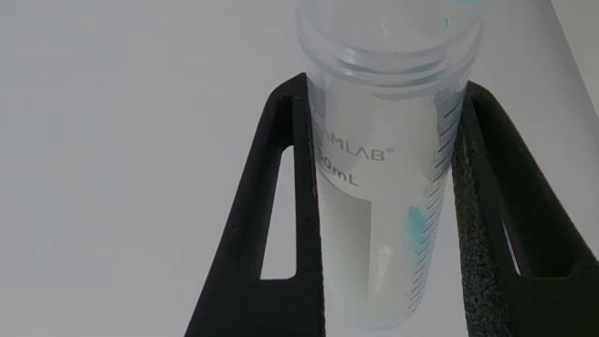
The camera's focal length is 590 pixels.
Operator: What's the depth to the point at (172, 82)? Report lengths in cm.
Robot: 38.1
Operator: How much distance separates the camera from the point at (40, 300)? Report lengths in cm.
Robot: 39.4
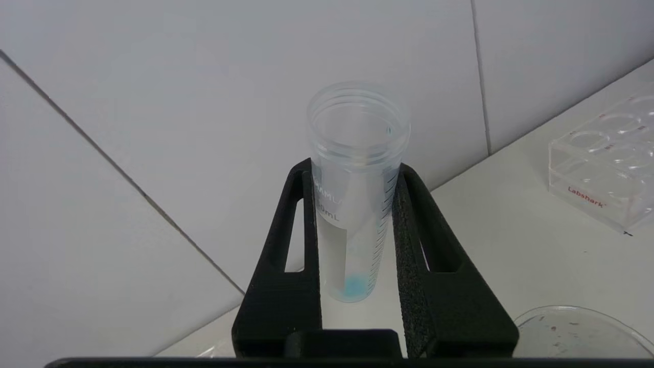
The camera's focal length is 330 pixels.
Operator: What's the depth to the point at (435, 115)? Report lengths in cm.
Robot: 41.0
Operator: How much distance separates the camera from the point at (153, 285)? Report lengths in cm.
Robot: 38.4
